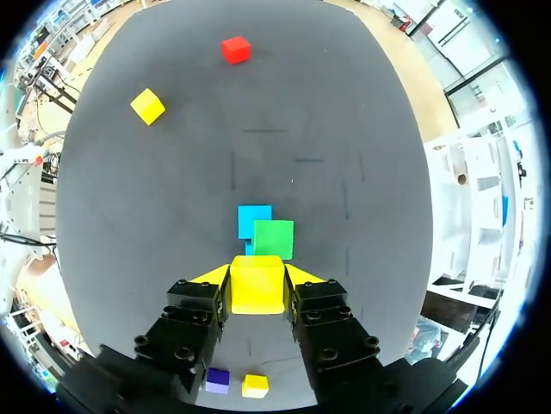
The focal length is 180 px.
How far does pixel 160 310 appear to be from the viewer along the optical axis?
168 mm

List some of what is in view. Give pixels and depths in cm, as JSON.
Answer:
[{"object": "yellow cube", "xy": [257, 296], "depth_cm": 9.7}]

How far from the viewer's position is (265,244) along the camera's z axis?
0.430 ft

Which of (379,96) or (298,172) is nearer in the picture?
(298,172)

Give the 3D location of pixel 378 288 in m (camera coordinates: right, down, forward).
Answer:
(0.160, 0.123, 0.198)

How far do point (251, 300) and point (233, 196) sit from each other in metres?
0.115

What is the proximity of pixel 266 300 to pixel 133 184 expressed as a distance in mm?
193

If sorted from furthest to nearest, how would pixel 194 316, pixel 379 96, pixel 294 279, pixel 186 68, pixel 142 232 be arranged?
pixel 379 96 > pixel 186 68 > pixel 142 232 > pixel 294 279 > pixel 194 316

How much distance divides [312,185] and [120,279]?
27.0 centimetres

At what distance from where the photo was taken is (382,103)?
0.733ft

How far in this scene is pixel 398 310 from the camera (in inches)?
7.83

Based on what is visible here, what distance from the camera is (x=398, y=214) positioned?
20.9 cm

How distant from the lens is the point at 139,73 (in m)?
0.186

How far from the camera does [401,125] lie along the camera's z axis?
224 mm

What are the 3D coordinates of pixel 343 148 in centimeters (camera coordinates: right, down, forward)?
(9.8, -6.6, 20.6)

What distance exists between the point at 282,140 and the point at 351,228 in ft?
0.432

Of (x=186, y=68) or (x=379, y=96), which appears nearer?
(x=186, y=68)

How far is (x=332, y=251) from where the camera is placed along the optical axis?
195mm
